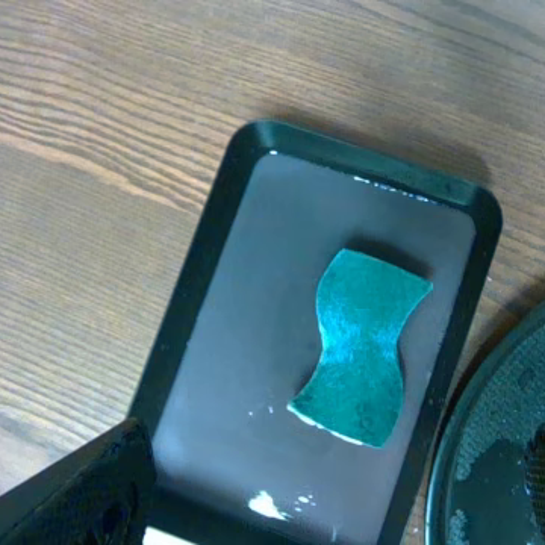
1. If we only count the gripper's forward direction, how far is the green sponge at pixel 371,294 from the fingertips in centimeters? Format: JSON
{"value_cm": 21.1}
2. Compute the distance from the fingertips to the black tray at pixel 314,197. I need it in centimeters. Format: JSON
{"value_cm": 28.1}
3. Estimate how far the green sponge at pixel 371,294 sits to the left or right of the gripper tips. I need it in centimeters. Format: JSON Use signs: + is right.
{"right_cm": 2.1}
